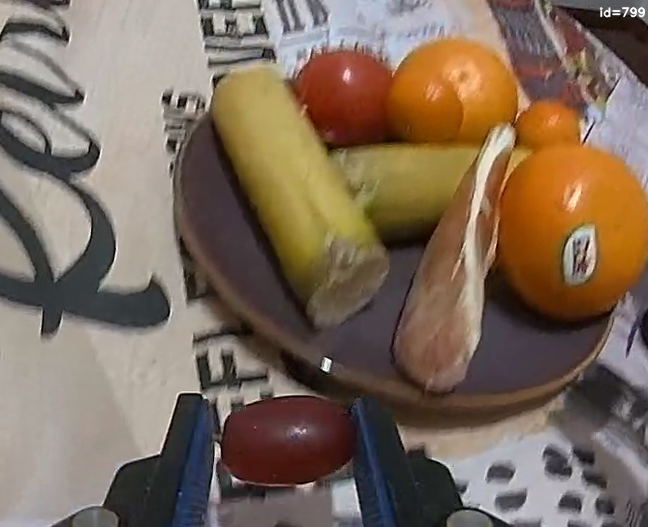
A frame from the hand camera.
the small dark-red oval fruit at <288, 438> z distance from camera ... 113 mm.
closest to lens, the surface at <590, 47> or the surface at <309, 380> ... The surface at <309, 380>.
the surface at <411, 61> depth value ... 277 mm.
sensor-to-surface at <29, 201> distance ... 222 mm.
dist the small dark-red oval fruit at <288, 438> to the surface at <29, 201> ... 168 mm.
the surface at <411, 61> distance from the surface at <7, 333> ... 216 mm.
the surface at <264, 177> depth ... 209 mm.
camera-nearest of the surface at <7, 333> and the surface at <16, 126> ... The surface at <7, 333>.
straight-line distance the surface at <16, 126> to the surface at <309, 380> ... 179 mm.
